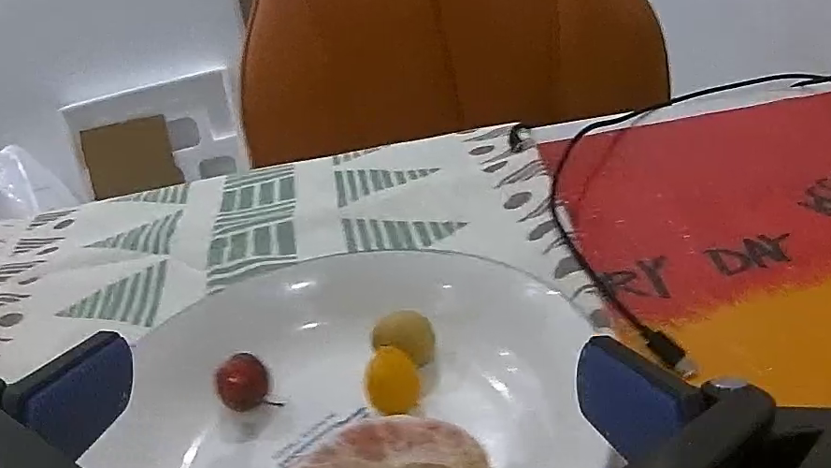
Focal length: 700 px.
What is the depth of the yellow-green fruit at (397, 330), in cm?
30.6
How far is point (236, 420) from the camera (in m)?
0.295
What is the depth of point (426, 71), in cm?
80.2
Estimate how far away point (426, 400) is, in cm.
28.4
